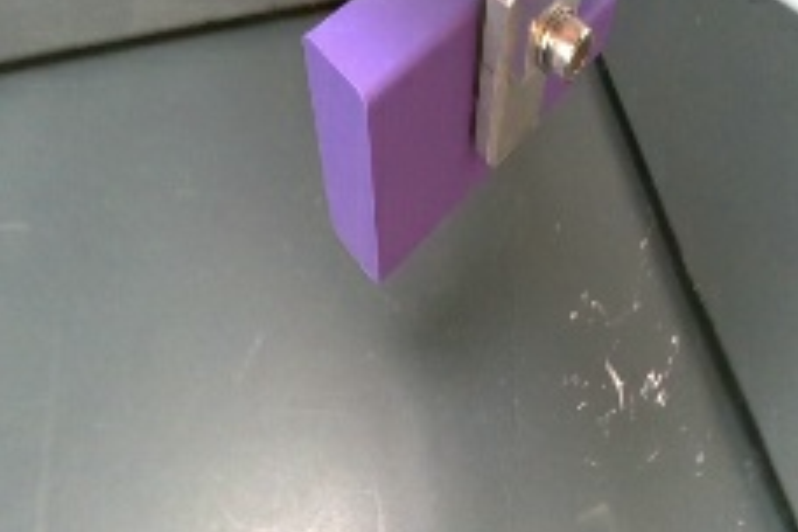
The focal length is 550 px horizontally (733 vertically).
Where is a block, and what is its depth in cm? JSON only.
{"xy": [393, 71], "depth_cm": 11.6}
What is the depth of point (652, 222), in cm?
24.0
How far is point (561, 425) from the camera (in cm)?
20.2
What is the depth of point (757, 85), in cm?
21.5
